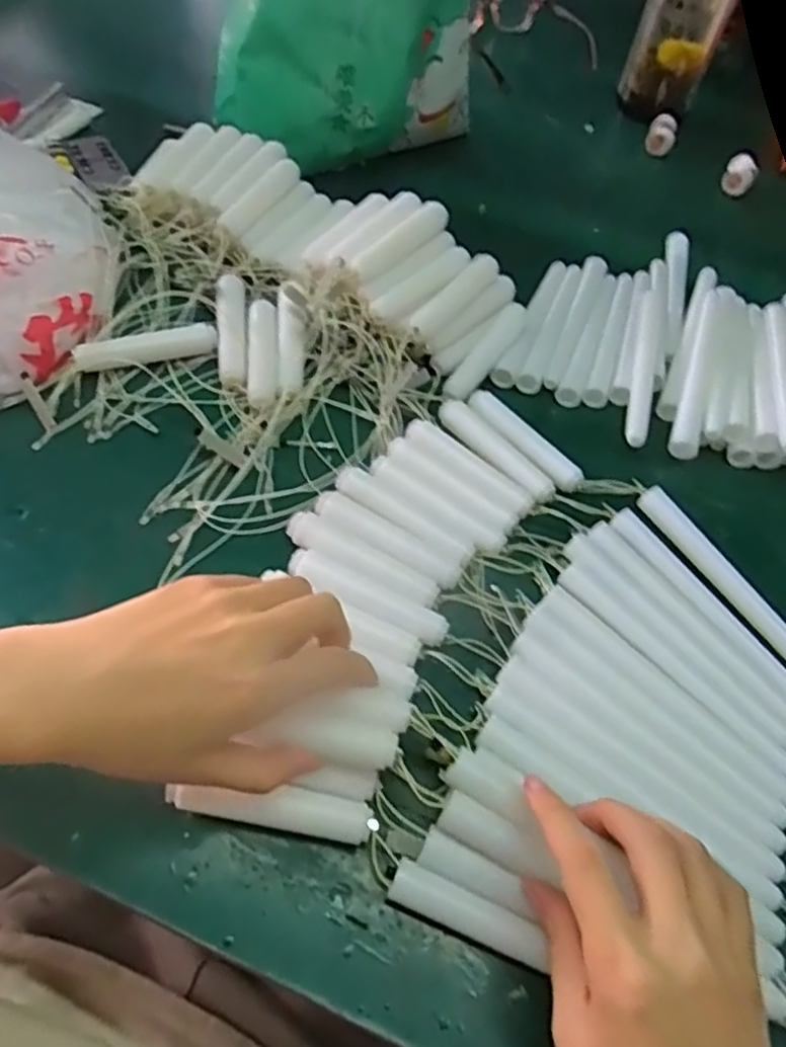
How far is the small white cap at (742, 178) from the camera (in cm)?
68.6
